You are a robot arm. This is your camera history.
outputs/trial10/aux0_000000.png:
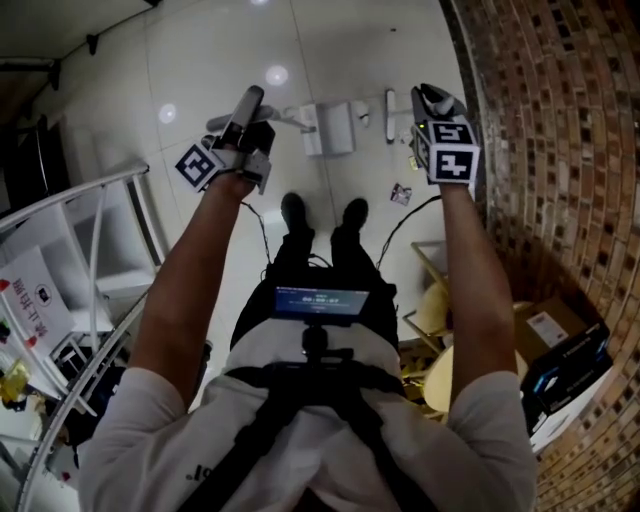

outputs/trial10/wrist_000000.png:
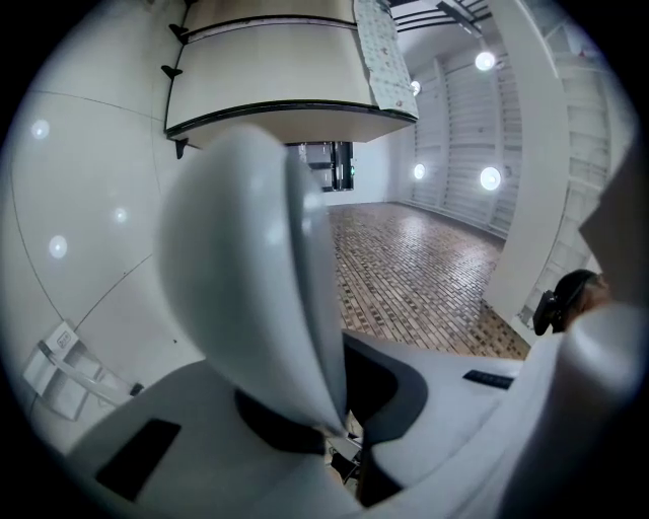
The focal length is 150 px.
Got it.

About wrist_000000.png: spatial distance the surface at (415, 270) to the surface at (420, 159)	5.85 m
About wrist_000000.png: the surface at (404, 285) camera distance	1.46 m
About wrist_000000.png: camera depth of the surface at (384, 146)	4.89 m
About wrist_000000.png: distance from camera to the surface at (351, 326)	1.09 m
